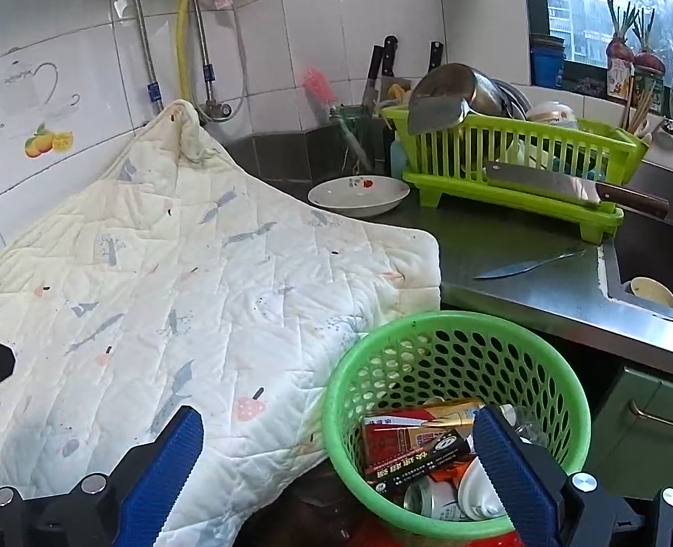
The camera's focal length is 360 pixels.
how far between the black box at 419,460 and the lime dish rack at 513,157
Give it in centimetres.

Around 45.7 centimetres

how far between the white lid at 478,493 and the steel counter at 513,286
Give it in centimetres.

Around 25.4 centimetres

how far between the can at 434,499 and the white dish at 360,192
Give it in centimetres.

Around 56.0 centimetres

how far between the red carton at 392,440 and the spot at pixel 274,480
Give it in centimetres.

Around 13.2 centimetres

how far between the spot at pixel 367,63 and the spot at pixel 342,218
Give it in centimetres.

Around 55.0 centimetres

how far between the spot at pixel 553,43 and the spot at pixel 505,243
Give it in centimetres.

Around 55.3 centimetres

